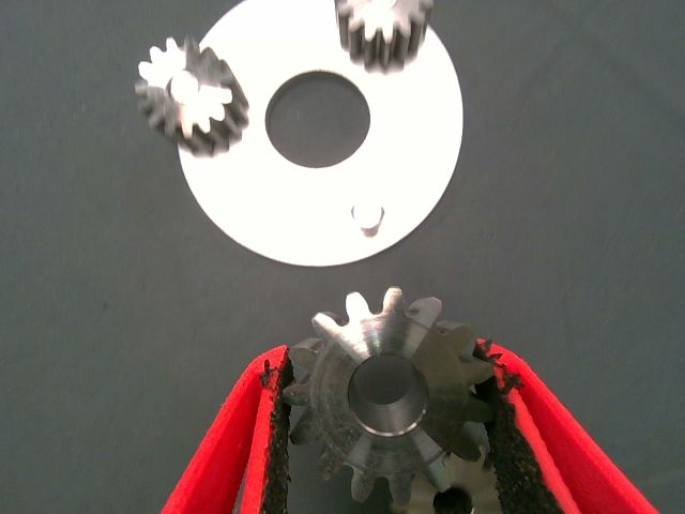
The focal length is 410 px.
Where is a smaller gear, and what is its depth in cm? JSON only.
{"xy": [381, 31], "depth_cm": 18.3}
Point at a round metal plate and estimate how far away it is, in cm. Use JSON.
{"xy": [284, 209], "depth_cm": 20.3}
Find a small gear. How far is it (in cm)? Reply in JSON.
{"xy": [194, 101], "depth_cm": 17.9}
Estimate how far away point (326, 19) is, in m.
0.205
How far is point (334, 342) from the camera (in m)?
0.080
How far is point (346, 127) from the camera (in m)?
0.209
